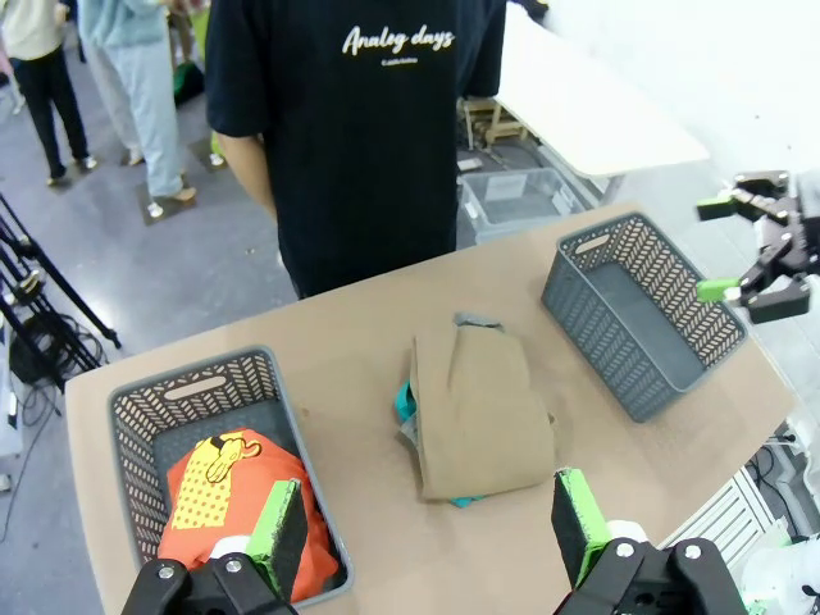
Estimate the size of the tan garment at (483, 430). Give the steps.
Real span ≈ 22.0 cm
Edges: (472, 326), (491, 493)
Span in the image = √((491 - 472)² + (493 - 326)²) = 168 px
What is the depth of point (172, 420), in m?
0.56
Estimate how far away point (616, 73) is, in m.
1.86
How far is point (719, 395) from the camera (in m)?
0.67
